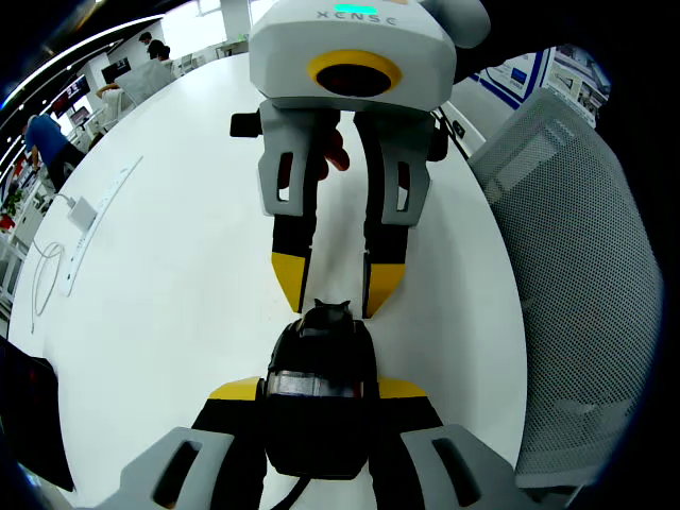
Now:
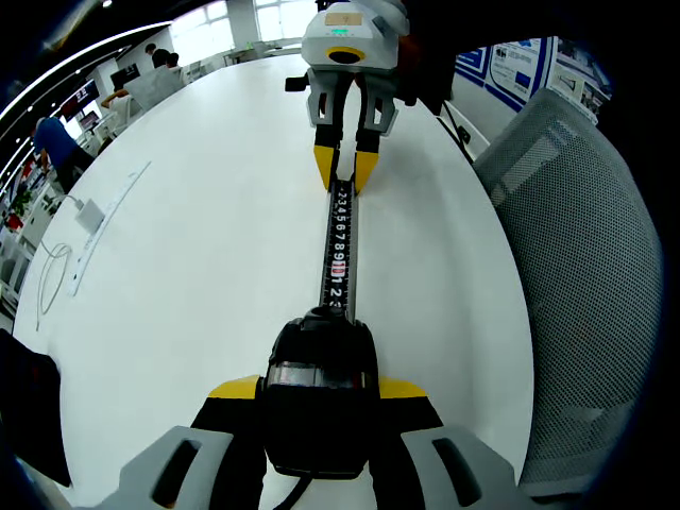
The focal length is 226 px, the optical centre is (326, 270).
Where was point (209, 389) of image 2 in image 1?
[209, 391]
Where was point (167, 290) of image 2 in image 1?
[163, 292]
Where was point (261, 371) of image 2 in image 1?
[261, 372]
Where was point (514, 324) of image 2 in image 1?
[508, 322]
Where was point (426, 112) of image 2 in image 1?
hidden
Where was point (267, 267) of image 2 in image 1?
[263, 267]
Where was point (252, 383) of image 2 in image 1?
[252, 385]
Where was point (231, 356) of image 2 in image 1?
[229, 357]
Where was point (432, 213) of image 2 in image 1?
[428, 211]
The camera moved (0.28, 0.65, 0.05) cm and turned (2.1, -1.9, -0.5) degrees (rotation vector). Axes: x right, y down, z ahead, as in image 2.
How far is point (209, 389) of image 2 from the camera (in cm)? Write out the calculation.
In image 1: (209, 391)
Lens distortion: too large to triangulate
Estimated depth: about 13.9 cm
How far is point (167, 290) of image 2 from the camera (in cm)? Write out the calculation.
In image 1: (163, 292)
Lens distortion: too large to triangulate
Estimated depth: about 17.9 cm
